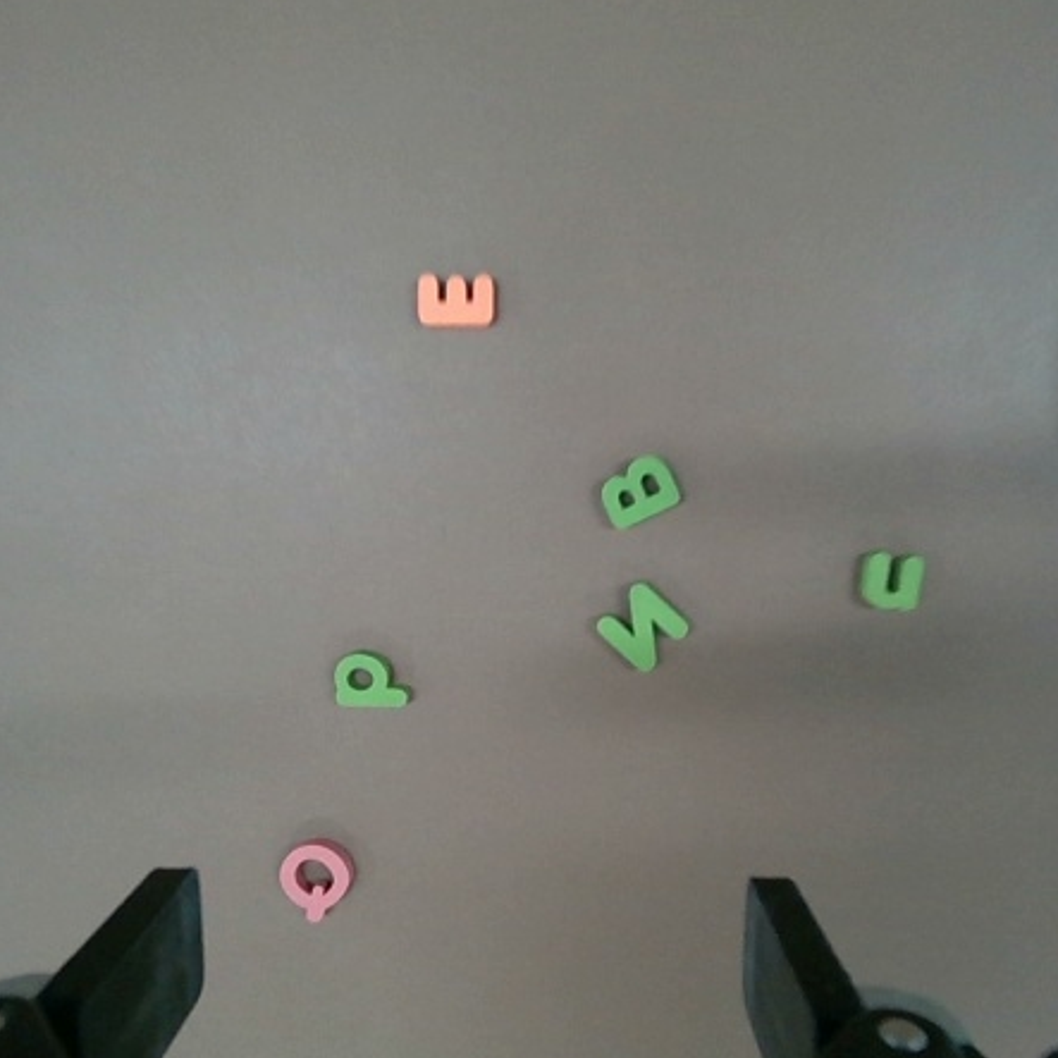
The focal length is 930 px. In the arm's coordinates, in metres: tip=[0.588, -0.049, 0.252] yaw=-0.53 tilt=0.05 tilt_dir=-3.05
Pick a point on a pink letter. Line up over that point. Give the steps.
Pink letter: at (316, 880)
Going straight down, the gripper lands at: (532, 644)
Gap right in the picture ~ -0.104 m
Gap up in the picture ~ -0.115 m
Picture right, in the arm's axes = (cos(yaw), sin(yaw)) = (cos(-0.53), sin(-0.53)) = (0.863, -0.506)
Picture up, in the arm's axes = (-sin(yaw), cos(yaw)) = (0.506, 0.863)
Move = gap right * picture right + gap up * picture up = -0.104 * (0.863, -0.506) + (-0.115) * (0.506, 0.863) = (-0.148, -0.047) m
New position = tip + move = (0.588, -0.049) + (-0.148, -0.047) = (0.440, -0.096) m
Distance to move = sqrt((-0.148)**2 + (-0.047)**2) = 0.155 m
Already lined up (within 0.02 m)? 0.155 >= 0.02, so no
